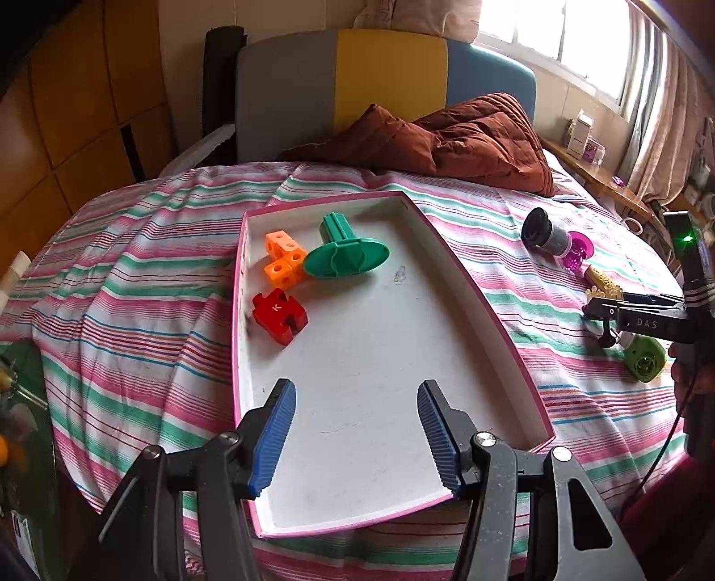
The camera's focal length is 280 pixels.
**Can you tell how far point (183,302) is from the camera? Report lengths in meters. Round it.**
Close to 0.23 meters.

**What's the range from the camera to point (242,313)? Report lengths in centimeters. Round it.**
Its depth is about 20 centimeters.

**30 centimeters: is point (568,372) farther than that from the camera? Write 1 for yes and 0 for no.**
0

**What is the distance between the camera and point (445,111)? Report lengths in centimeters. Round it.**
53 centimeters from the camera.

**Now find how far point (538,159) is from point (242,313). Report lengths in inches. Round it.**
The distance is about 24 inches.

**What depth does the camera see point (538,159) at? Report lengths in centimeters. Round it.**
Point (538,159) sits about 41 centimeters away.

